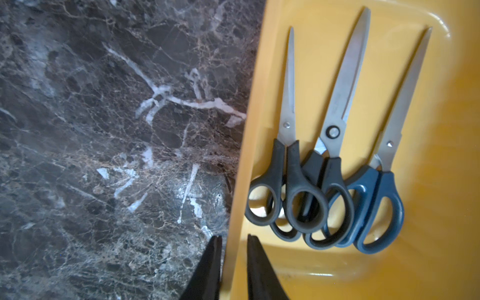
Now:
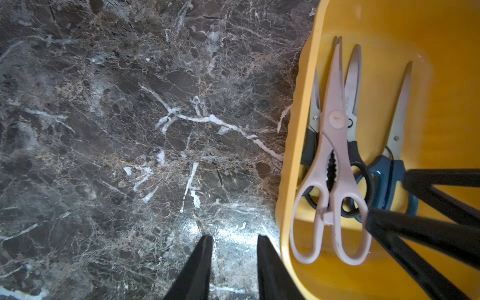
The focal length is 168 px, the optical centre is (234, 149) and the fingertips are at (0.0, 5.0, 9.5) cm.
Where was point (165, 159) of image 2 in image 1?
[154, 158]
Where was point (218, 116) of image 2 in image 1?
[227, 100]
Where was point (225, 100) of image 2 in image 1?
[238, 77]
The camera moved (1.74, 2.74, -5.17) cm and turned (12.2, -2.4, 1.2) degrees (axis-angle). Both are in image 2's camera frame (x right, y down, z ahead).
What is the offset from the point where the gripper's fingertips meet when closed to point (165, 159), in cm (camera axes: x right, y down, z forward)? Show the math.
Match in image 1: (154, 158)
Lens distortion: small
Corrected for the turn = (154, 158) rotated by (-12.2, 2.4, -1.2) degrees = (160, 196)
Parallax in y = 196 − 159 = 37 px
Pixels from centre = 196 − 149 = 47 px
Depth = (focal length × move down − pixels from centre × move ahead) / parallax = (168 × 2.74 − 47 × (-5.17)) / 37 = (460.32 − (-242.99)) / 37 = 703.31 / 37 = 19.0 cm
Right of the camera = (x − centre x) × depth / focal length = (165 − 234) × 19.0 / 168 = -7.8 cm
Down from the camera = (y − centre y) × depth / focal length = (159 − 149) × 19.0 / 168 = 1.1 cm
From the fingertips = (right, down, depth) − fingertips = (-7.8, 1.1, 19.0) − (0.0, 5.0, 9.5) = (-7.8, -3.9, 9.5) cm
Would closing now pinch that exact spot? no
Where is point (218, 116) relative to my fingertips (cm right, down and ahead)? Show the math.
Match in image 1: (227, 100)
Lens distortion: small
Corrected for the turn = (227, 100) rotated by (-12.2, 2.4, -1.2) degrees = (234, 137)
Parallax in y = 137 − 116 = 21 px
Pixels from centre = 137 − 149 = -12 px
Depth = (focal length × move down − pixels from centre × move ahead) / parallax = (168 × 2.74 − (-12) × (-5.17)) / 21 = (460.32 − 62.04) / 21 = 398.28 / 21 = 19.0 cm
Right of the camera ≈ -1.8 cm
Down from the camera ≈ -3.5 cm
From the fingertips = (right, down, depth) − fingertips = (-1.8, -3.5, 19.0) − (0.0, 5.0, 9.5) = (-1.8, -8.5, 9.5) cm
Would closing now pinch that exact spot? no
